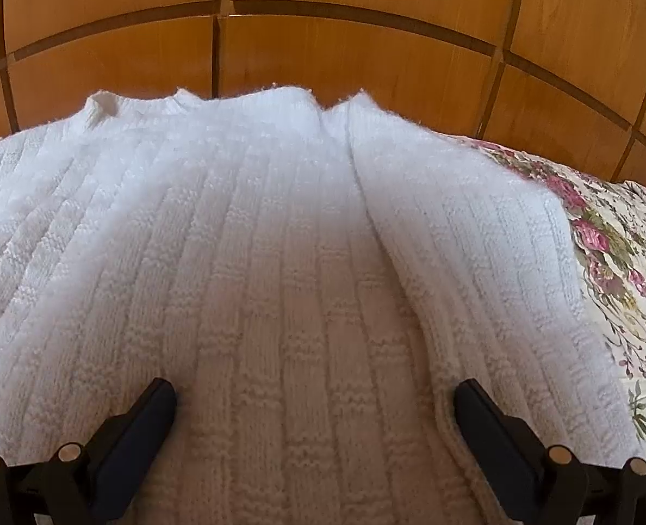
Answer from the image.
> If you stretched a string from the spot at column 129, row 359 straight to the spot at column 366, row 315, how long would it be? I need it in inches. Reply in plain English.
Measured point to point, the spot at column 129, row 359 and the spot at column 366, row 315 are 3.7 in apart.
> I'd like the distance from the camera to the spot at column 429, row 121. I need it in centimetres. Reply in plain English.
The spot at column 429, row 121 sits 45.2 cm from the camera.
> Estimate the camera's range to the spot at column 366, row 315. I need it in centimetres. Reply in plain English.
Along the camera's viewing axis, the spot at column 366, row 315 is 13.5 cm out.
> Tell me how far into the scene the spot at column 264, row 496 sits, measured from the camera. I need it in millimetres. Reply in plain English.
From the lens, the spot at column 264, row 496 is about 79 mm away.
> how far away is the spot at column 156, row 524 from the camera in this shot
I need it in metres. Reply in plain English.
The camera sees the spot at column 156, row 524 at a depth of 0.066 m.
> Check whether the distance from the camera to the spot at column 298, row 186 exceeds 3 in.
yep
